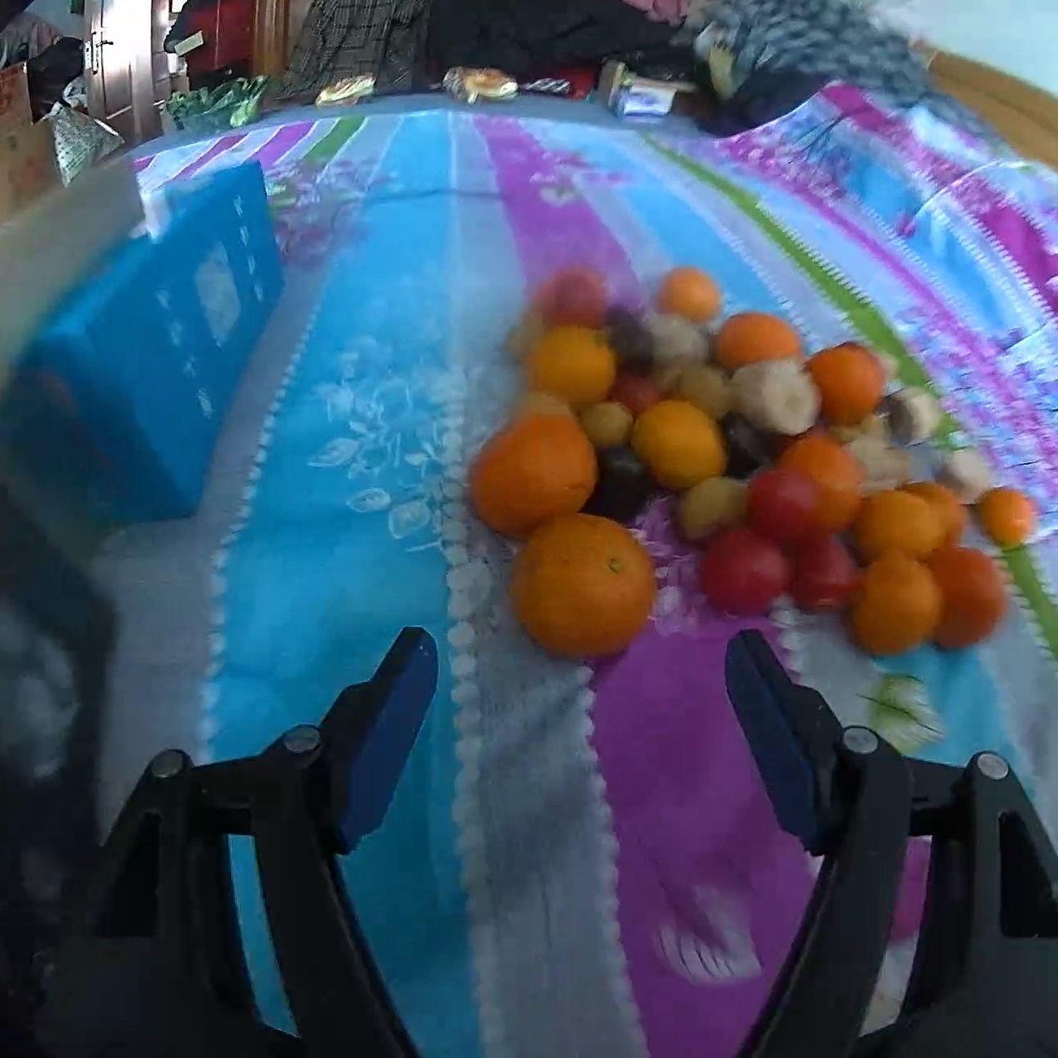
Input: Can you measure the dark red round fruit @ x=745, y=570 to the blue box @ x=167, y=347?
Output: 209 mm
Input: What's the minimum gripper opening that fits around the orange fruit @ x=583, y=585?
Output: 40 mm
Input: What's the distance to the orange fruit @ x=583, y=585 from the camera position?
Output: 131 mm
